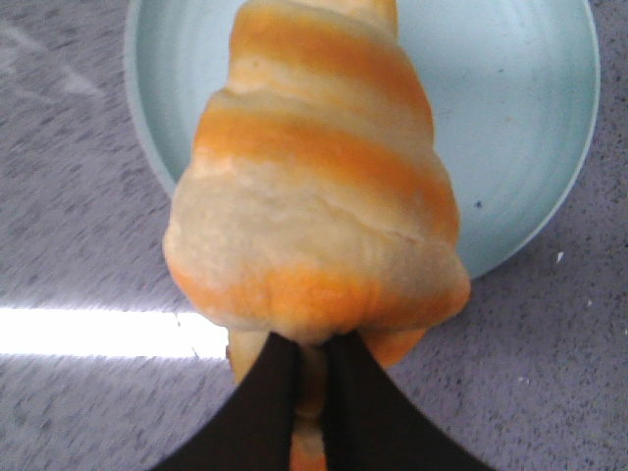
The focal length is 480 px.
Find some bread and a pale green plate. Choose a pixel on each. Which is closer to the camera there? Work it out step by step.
Bread: at (312, 231), depth ≈ 10.2 cm
Pale green plate: at (508, 68), depth ≈ 23.6 cm
Comparison: 10.2 < 23.6
Answer: bread
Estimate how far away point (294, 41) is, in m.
0.110
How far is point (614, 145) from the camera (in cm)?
24.4
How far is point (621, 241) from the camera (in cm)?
24.4
